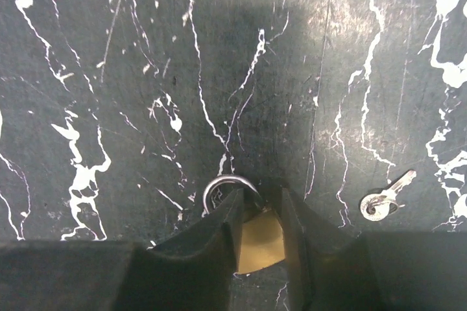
**Question:** Do you need to move left to be aligned with the key at (375, 203)? (Y/N)
**Answer:** N

